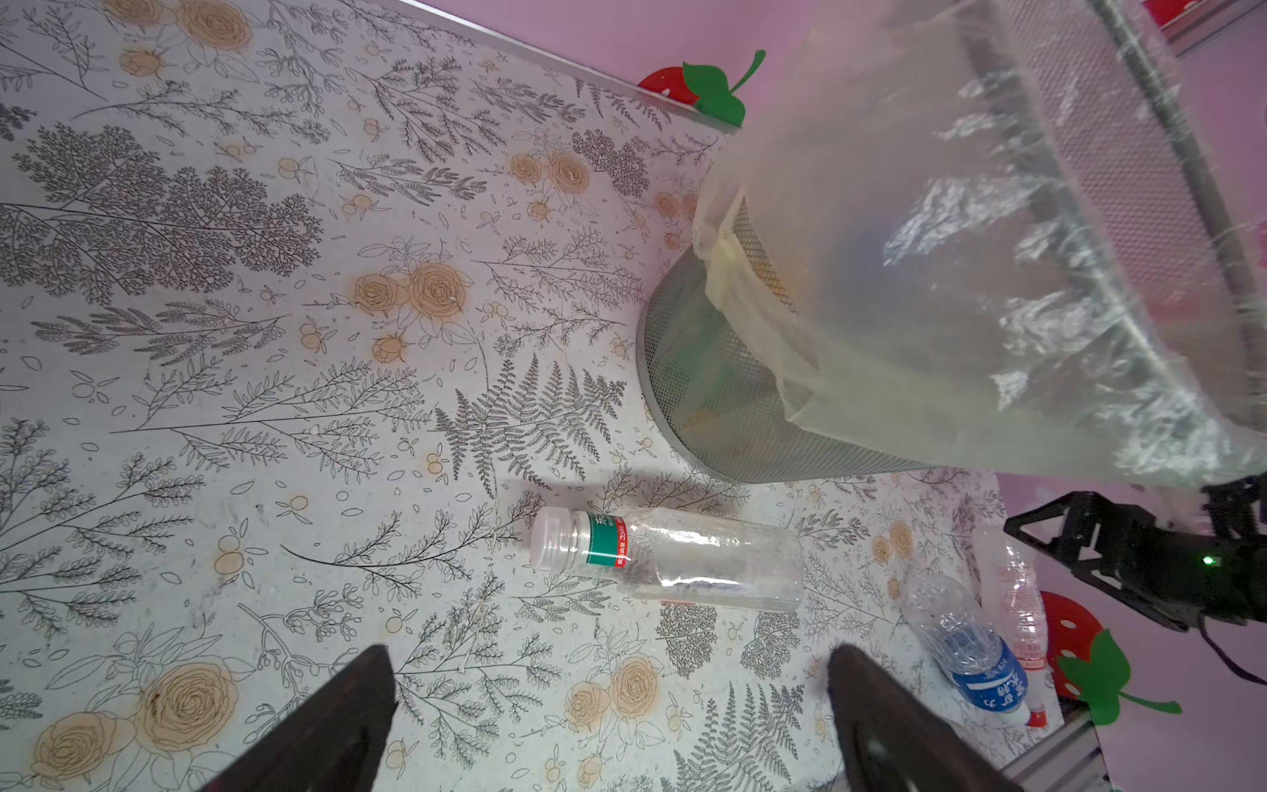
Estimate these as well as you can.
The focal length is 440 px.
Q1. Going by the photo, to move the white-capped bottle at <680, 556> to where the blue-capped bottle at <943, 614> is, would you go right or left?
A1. Right

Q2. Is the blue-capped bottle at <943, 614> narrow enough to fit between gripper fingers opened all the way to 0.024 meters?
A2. No

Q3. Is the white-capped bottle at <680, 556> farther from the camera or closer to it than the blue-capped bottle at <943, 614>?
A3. Closer

